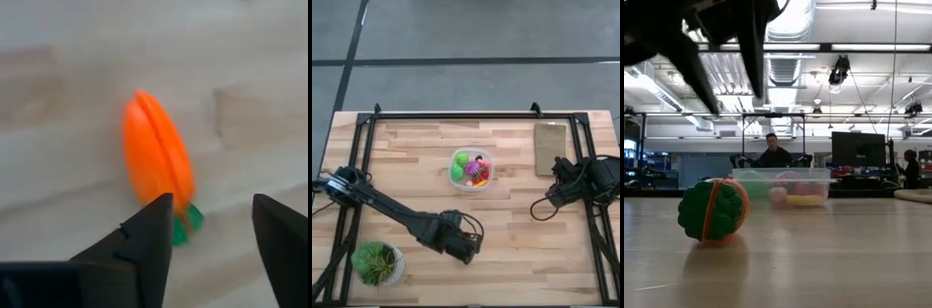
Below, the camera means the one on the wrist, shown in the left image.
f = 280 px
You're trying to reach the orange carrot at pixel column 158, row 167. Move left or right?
left
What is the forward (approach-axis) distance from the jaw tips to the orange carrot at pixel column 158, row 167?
about 4.3 centimeters
